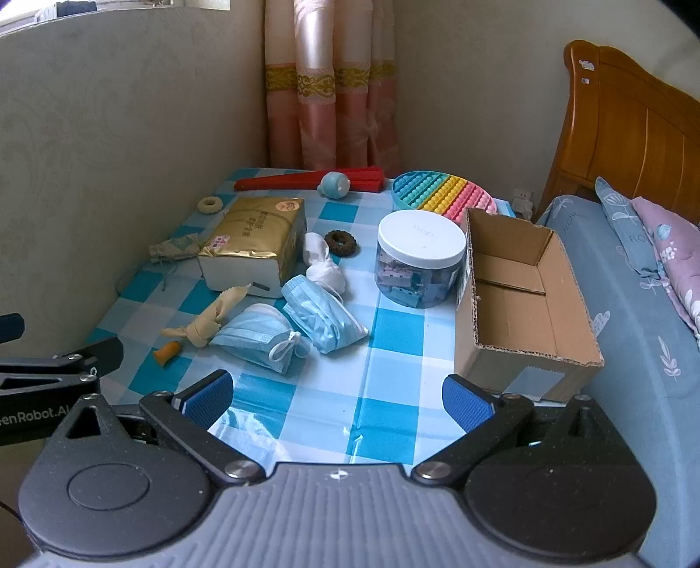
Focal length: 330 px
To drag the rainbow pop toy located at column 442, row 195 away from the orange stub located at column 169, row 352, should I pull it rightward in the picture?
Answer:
yes
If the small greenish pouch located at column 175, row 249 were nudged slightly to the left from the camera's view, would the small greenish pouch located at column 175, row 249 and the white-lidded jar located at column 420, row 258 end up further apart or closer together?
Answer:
further apart
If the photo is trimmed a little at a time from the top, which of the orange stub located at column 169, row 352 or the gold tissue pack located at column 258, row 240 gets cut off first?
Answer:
the gold tissue pack
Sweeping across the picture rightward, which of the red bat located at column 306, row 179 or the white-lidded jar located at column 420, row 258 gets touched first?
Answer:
the red bat
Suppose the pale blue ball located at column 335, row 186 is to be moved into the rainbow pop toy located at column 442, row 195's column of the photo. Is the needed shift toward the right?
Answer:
yes
